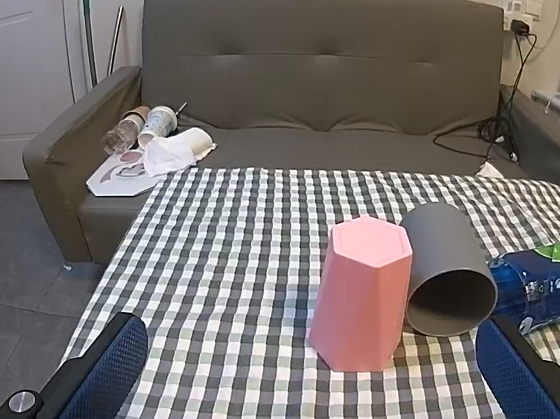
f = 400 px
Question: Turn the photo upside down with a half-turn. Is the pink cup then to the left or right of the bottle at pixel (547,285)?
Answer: right

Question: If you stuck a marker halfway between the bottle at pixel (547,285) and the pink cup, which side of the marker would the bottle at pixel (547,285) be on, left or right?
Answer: right

